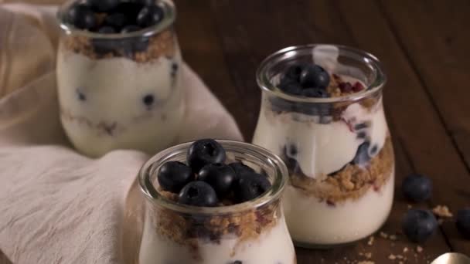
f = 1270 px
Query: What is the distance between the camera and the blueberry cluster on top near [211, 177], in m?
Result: 0.530
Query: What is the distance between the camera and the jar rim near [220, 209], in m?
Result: 0.520
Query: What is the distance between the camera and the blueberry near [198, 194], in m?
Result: 0.524
